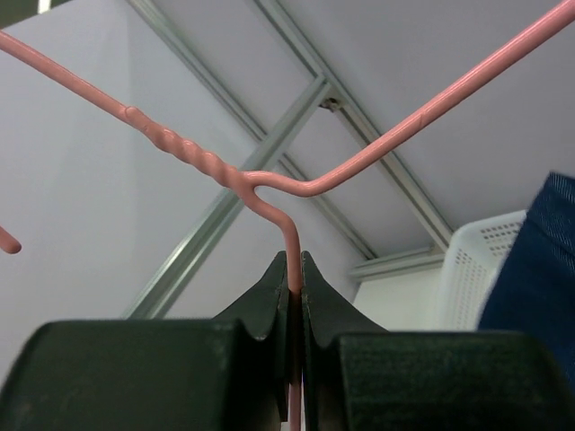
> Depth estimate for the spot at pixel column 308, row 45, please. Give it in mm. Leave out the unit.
596
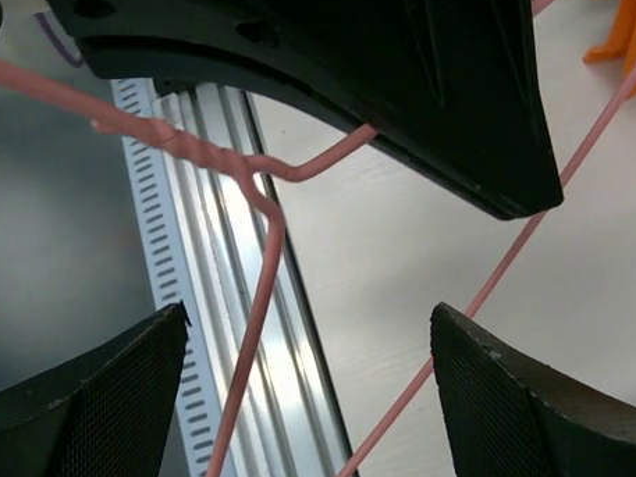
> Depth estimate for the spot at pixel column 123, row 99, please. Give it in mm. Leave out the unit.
560
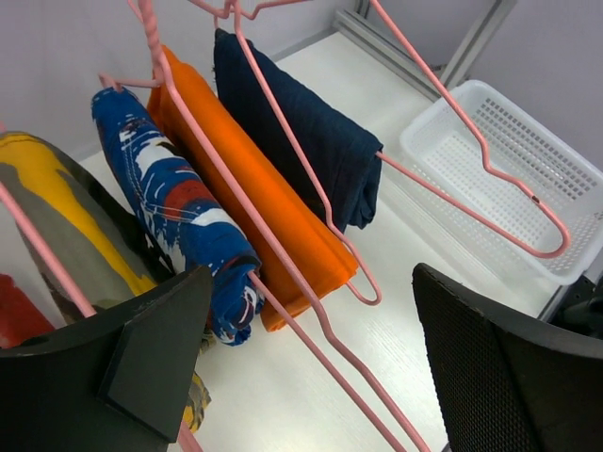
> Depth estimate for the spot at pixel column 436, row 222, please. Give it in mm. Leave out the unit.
670
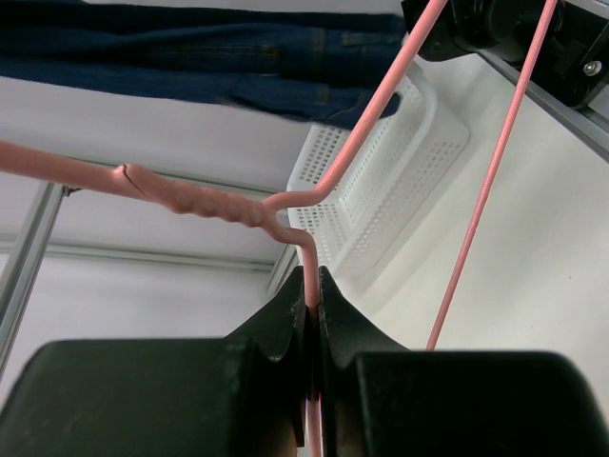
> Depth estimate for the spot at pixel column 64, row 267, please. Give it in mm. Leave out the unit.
844
